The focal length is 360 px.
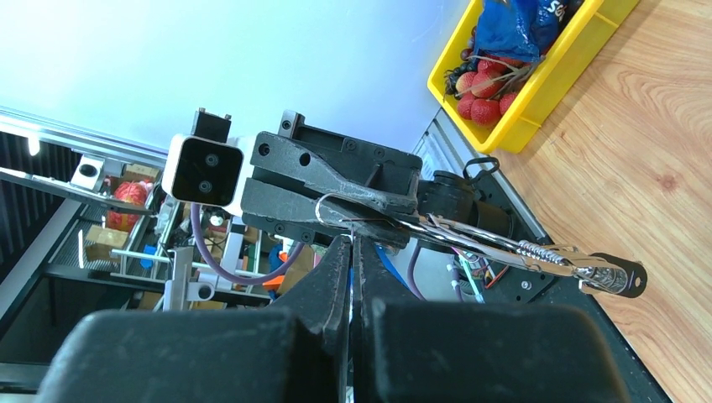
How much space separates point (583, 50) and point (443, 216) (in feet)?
0.789

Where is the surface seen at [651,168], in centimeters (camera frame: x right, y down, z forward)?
(27.5, -2.9, 32.7)

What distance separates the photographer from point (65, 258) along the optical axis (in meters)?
4.044

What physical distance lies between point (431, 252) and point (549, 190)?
234mm

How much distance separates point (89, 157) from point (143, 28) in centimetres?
26.3

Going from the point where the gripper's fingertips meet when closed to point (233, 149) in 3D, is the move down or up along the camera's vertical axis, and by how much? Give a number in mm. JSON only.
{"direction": "up", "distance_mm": 51}

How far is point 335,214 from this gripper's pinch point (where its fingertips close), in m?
0.021

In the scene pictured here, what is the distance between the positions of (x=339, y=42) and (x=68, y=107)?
1.563 feet

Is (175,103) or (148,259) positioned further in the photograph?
(148,259)

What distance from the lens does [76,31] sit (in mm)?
537

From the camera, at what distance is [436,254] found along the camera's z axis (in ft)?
1.945

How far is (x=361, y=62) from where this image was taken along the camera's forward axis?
62.4cm

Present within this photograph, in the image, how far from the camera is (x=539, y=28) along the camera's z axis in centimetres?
38.5

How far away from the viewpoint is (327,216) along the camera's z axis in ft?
0.568

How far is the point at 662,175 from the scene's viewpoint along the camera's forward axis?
31.8 centimetres

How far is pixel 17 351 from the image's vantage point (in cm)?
349.6

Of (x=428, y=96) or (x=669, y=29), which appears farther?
(x=428, y=96)

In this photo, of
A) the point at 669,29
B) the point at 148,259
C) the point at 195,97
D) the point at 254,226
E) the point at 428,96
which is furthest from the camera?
the point at 148,259

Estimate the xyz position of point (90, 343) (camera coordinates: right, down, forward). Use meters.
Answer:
(-0.024, 0.013, 0.033)

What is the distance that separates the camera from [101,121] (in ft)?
2.075

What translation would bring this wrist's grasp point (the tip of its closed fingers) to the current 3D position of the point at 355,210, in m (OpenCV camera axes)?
(0.007, -0.013, 0.010)

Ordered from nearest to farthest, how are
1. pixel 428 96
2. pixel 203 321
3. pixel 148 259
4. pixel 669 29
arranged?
pixel 203 321, pixel 669 29, pixel 428 96, pixel 148 259

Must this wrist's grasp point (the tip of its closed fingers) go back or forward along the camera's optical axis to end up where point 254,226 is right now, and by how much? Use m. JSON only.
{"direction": "forward", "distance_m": 0.080}

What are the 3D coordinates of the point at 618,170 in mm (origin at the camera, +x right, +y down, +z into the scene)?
(264, -29, 354)

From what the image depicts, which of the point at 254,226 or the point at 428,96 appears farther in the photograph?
the point at 428,96

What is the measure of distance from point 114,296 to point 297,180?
495.7cm

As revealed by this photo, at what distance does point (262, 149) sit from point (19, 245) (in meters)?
4.892
